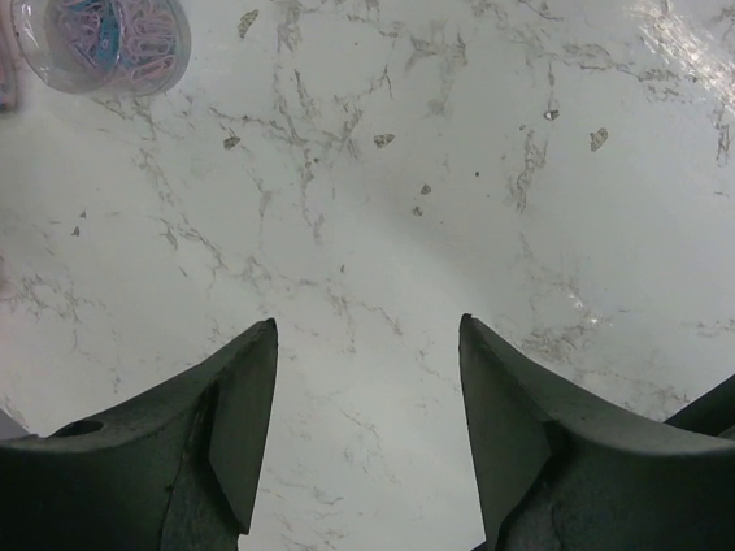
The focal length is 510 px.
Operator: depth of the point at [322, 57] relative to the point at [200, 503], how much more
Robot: 0.170 meters
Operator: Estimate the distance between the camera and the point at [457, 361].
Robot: 0.293 meters
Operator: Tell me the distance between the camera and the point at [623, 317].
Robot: 0.264 meters
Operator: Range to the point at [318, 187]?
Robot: 0.277 meters
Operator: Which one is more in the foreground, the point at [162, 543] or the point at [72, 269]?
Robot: the point at [162, 543]
